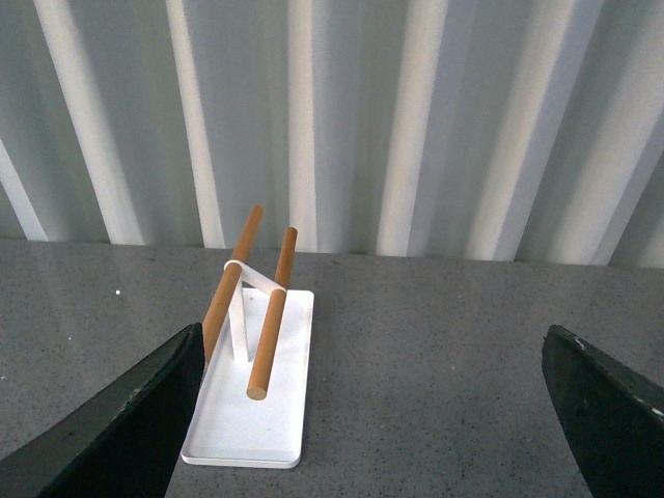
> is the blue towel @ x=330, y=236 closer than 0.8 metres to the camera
can't see any blue towel
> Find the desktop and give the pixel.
x=436, y=362
